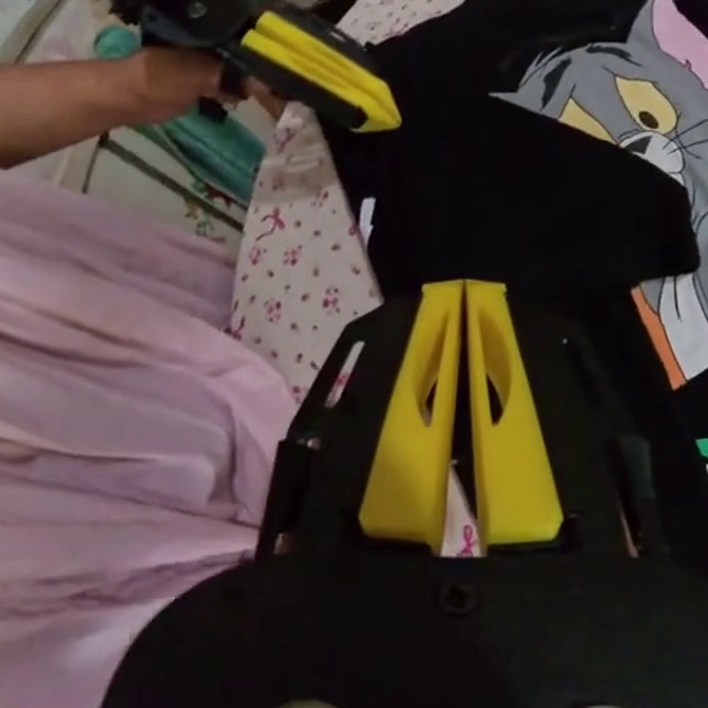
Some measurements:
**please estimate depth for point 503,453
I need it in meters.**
0.070 m or so.

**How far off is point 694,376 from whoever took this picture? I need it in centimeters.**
Point 694,376 sits about 17.7 cm away.

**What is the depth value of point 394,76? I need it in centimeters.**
31.2 cm from the camera.

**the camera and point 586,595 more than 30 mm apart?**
yes

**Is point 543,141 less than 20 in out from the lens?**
yes

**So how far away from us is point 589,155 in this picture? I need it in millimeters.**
219 mm, roughly.

